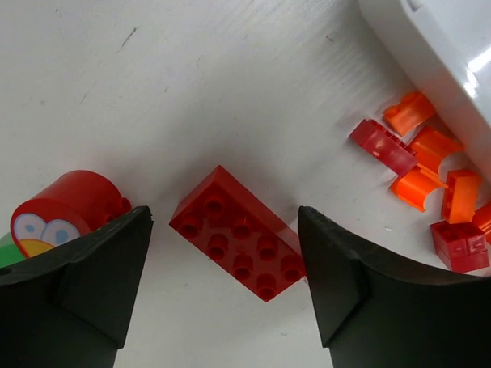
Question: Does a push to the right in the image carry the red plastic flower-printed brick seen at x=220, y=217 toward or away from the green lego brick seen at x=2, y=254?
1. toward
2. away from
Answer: 2

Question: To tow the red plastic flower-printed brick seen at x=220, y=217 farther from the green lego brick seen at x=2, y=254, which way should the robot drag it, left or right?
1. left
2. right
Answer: 2

